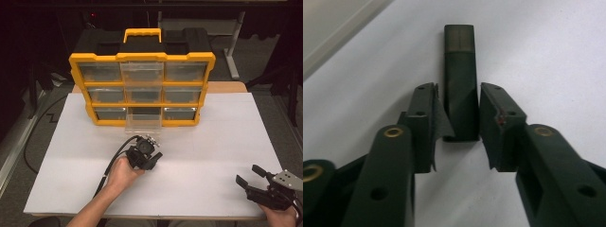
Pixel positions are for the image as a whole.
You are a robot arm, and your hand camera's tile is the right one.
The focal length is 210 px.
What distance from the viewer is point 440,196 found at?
4.05 inches

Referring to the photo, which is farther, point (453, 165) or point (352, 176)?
point (453, 165)

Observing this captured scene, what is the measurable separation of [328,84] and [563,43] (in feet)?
0.425

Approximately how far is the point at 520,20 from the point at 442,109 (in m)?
0.068

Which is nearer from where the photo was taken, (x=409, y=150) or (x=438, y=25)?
(x=409, y=150)

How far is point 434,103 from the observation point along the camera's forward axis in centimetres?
9.1

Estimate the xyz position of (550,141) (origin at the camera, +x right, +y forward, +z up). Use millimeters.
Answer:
(31, 68, -9)

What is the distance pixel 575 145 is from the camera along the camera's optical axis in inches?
4.33

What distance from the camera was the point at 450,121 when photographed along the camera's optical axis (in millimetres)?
94

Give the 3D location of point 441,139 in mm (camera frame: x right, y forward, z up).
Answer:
(-7, 106, -13)

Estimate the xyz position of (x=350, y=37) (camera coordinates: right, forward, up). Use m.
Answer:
(-0.056, 0.107, 0.041)

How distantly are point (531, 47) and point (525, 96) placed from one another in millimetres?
27

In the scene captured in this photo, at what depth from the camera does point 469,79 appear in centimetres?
9.7

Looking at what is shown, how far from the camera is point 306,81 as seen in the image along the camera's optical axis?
4.08 inches

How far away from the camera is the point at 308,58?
105mm

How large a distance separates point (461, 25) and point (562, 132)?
77mm

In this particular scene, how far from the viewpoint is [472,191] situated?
10.4 centimetres

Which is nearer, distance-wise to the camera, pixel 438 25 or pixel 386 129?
pixel 386 129

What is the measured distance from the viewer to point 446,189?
10.3 cm

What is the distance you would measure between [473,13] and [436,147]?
0.076m

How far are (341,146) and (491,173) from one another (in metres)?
0.078
